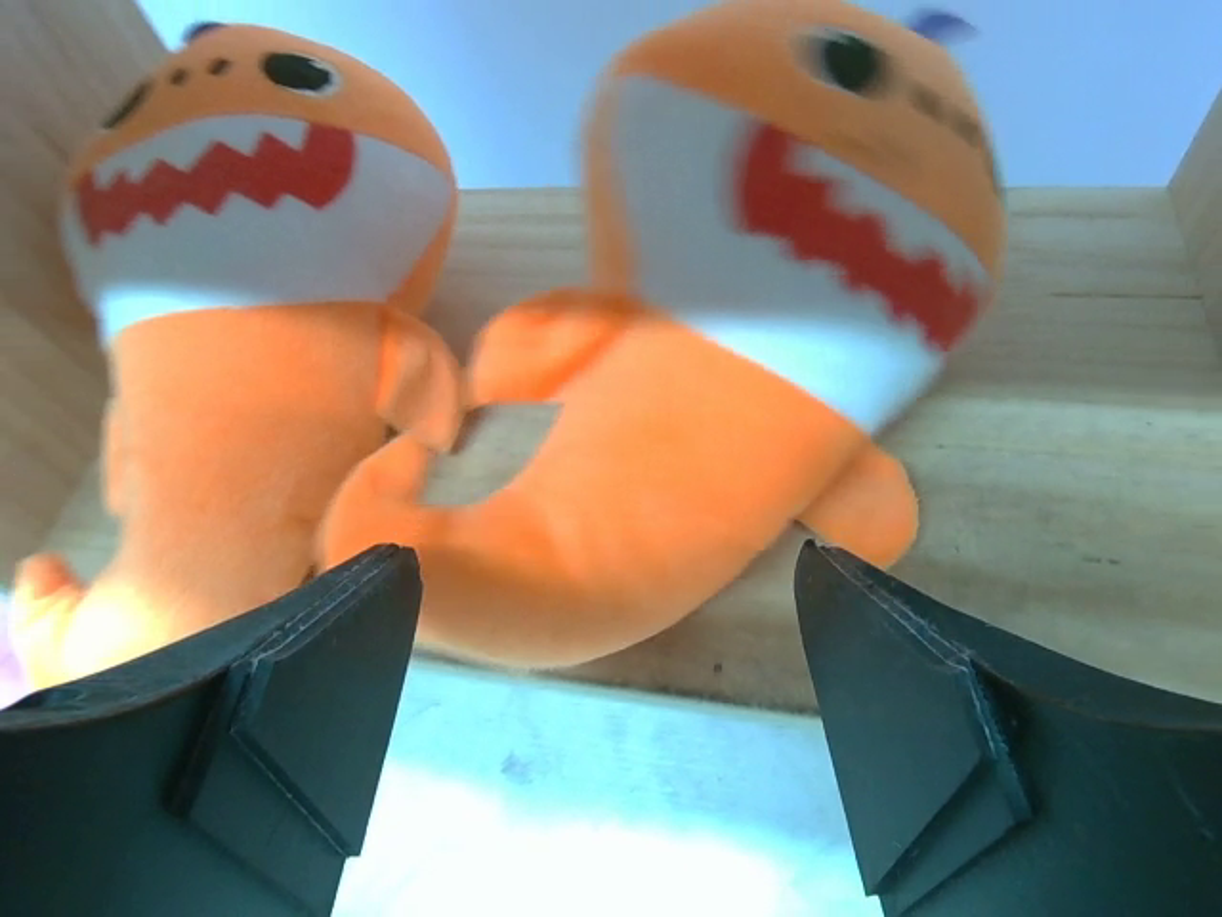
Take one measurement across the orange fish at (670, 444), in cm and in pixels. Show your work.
Physical size ≈ 18.3 cm
Opposite edges: (531, 665), (928, 39)
Size in pixels = sqrt((928 - 531)^2 + (665 - 39)^2) = 741 px
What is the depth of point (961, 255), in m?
0.179
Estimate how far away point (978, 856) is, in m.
0.078
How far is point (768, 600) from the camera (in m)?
0.204
